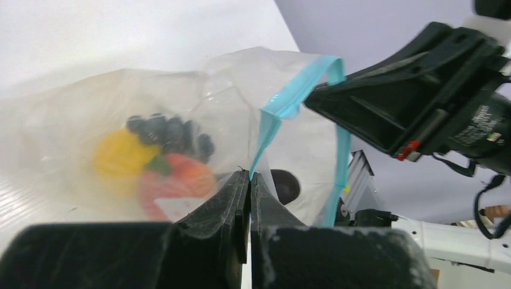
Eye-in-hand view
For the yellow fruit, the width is 6.3 cm.
